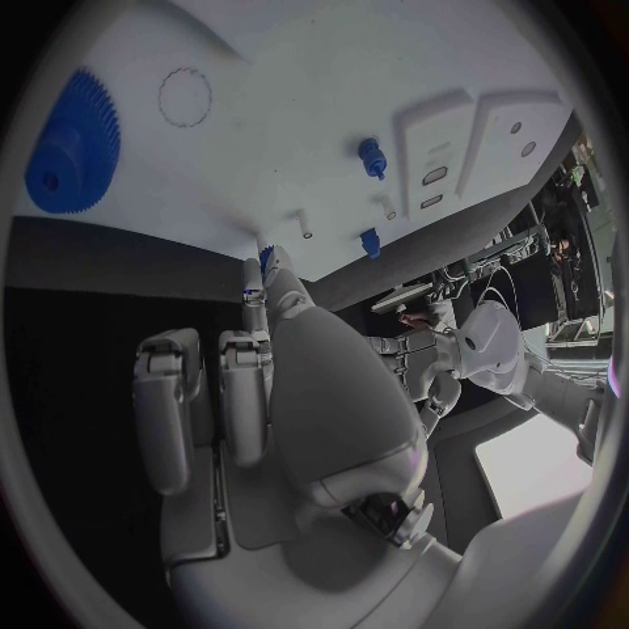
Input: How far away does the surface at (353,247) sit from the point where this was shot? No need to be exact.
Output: Estimated at 22 cm.
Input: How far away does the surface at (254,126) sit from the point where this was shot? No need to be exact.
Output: Estimated at 6 cm.
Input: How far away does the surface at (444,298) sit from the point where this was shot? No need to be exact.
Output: Estimated at 115 cm.
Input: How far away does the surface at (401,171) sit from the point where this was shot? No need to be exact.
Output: Estimated at 11 cm.
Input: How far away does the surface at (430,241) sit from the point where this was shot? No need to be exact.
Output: Estimated at 27 cm.
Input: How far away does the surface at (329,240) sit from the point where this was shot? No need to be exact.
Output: Estimated at 19 cm.
